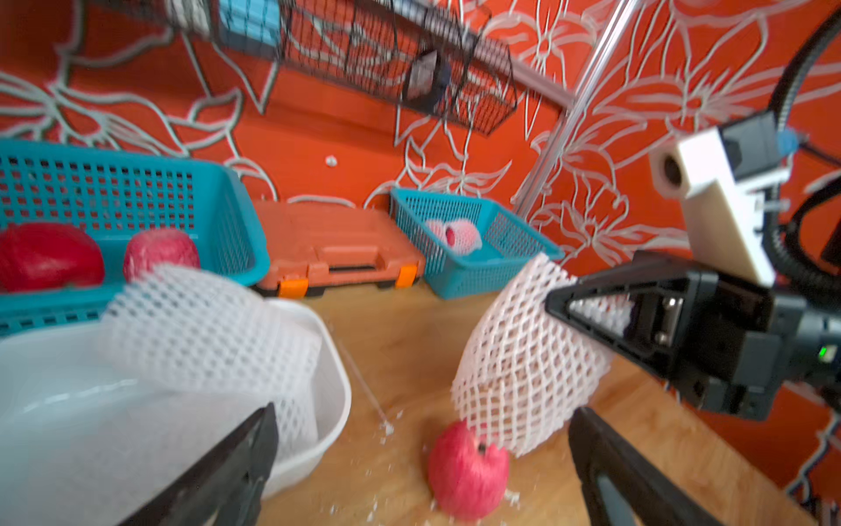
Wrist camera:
Q: I need to line up with the bare apple at pixel (468, 468). How far sideways?
1. 3.7 centimetres to the left
2. 3.7 centimetres to the right
A: 2. 3.7 centimetres to the right
Q: Advance the TCP 4.6 centimetres along its approach direction: would it remain short of the bare apple at pixel (468, 468)?
1. No
2. Yes
A: 2. Yes
